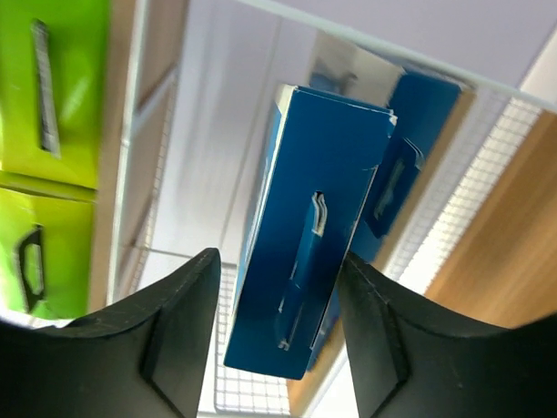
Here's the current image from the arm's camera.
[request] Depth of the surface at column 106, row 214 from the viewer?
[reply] 18.8 cm
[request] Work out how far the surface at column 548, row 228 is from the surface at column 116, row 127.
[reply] 40.6 cm
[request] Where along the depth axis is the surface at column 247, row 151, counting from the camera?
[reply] 45.4 cm
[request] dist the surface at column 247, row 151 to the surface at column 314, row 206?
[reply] 34.5 cm
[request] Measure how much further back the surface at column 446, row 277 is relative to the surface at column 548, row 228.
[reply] 12.6 cm
